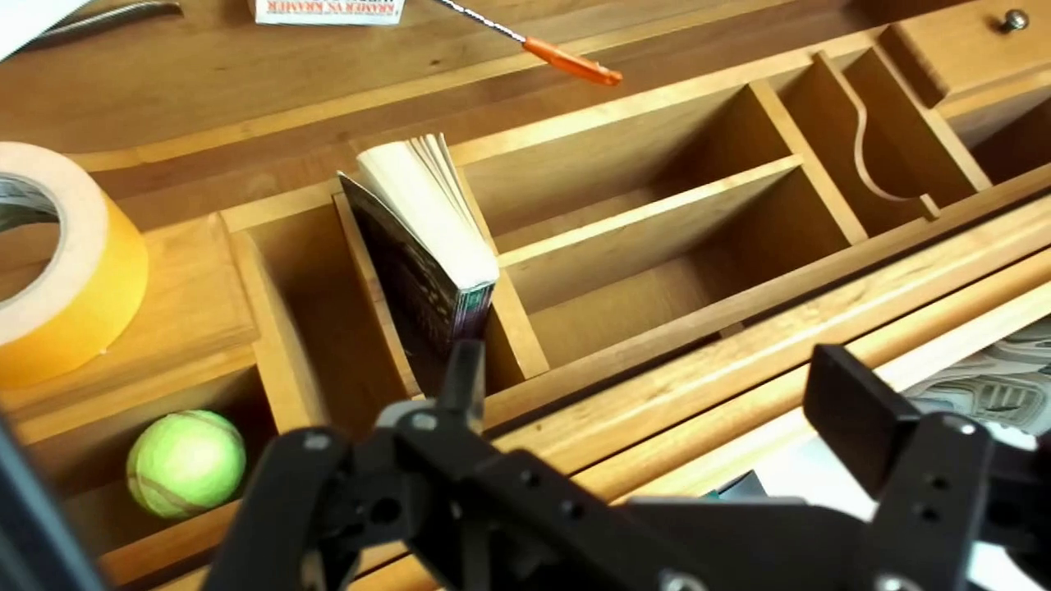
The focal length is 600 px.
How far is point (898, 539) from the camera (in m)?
0.080
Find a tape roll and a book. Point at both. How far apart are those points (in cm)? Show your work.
Tape roll: pixel (67, 314), depth ≈ 28.5 cm
Book: pixel (429, 247), depth ≈ 34.0 cm
Difference across the image ≈ 16.6 cm
Depth difference = 34.0 - 28.5 = 5.5 cm
Distance = sqrt(difference across the image^2 + depth difference^2) = sqrt(16.6^2 + 5.5^2) = 17.5 cm
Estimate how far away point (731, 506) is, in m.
0.096
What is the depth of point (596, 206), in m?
0.585
